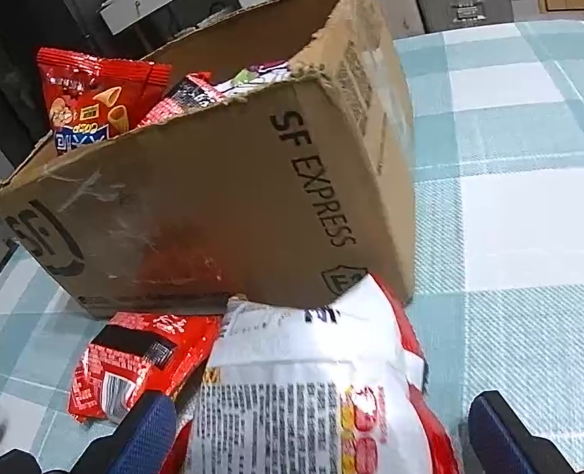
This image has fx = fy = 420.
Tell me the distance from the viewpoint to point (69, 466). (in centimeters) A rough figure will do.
approx. 15 cm

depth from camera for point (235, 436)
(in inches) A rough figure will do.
approx. 4 in

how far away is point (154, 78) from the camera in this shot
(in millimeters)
approx. 166 mm

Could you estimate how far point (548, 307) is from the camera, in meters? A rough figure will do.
approx. 0.12 m

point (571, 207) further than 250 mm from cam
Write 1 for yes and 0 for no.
0

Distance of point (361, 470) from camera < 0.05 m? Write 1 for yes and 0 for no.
0

